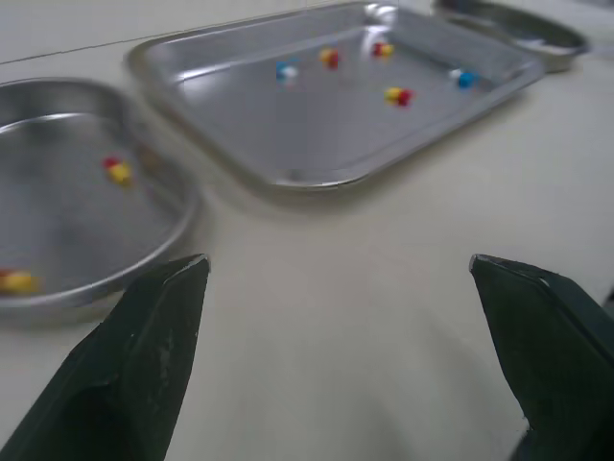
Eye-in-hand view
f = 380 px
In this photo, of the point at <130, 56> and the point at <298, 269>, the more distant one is the point at <130, 56>.
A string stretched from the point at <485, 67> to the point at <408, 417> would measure 33.5 cm.
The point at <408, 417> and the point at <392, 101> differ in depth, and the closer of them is the point at <408, 417>.
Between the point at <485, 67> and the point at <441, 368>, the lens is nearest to the point at <441, 368>.
